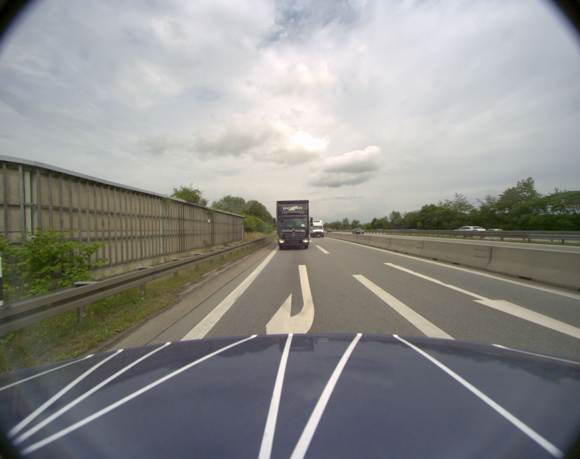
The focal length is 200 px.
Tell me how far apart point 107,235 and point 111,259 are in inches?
29.3

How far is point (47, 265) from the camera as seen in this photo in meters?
4.18

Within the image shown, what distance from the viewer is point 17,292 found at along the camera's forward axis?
400cm

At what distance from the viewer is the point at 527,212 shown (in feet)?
135

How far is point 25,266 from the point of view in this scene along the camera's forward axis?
3851 millimetres

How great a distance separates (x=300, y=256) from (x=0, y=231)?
10350 millimetres

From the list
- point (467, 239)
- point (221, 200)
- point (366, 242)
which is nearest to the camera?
point (366, 242)

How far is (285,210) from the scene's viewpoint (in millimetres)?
15169

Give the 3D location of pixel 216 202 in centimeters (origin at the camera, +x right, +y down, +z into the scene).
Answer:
(-1440, -578, 3956)

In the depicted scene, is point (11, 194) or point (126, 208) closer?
point (11, 194)

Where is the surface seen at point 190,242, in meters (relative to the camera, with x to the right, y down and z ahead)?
(-5.31, 0.57, 10.78)

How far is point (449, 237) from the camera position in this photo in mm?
24811

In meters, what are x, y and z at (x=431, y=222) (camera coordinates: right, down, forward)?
(48.62, -3.31, 70.68)

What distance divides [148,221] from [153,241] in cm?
79

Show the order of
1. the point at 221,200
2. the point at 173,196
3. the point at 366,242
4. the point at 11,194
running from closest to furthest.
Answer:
the point at 11,194, the point at 173,196, the point at 366,242, the point at 221,200

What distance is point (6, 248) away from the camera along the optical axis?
160 inches

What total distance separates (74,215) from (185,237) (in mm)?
5083

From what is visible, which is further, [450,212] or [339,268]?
[450,212]

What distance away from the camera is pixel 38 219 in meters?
4.44

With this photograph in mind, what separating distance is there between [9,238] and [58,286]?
1359 millimetres

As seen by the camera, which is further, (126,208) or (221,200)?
(221,200)

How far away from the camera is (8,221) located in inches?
160

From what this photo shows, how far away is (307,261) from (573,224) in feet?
176
